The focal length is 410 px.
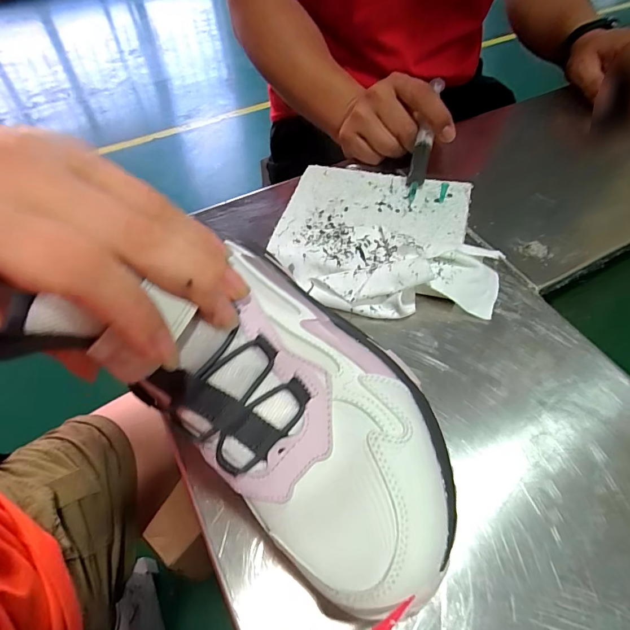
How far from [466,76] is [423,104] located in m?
0.41

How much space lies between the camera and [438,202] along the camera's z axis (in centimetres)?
37.4

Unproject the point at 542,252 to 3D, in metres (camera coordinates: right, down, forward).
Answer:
(0.199, -0.055, 0.356)

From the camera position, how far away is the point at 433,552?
6.48 inches

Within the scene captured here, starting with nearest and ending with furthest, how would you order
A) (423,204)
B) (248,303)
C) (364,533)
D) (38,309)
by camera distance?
(38,309) → (364,533) → (248,303) → (423,204)

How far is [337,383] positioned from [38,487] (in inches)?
14.28

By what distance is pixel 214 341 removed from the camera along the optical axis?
17.3cm

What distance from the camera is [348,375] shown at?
0.640 feet

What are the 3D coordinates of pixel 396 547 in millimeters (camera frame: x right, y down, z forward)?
(32, 91, 159)

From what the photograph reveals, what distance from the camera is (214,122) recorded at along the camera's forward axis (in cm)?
192.5

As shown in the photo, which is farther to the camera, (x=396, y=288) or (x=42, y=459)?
(x=42, y=459)

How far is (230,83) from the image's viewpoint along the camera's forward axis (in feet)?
7.27

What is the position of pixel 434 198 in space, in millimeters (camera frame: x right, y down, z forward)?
(110, -107, 376)

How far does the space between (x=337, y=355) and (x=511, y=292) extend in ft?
0.65

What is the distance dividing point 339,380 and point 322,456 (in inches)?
1.36

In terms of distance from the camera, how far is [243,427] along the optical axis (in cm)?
17.5

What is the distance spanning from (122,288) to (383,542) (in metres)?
0.14

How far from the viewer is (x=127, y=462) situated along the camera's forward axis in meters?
0.48

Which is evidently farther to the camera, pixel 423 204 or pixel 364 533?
pixel 423 204

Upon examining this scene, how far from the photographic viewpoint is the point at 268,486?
7.08 inches

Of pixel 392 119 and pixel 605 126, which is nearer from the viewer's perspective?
pixel 392 119

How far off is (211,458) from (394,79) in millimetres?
394

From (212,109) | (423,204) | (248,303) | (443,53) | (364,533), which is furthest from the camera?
(212,109)
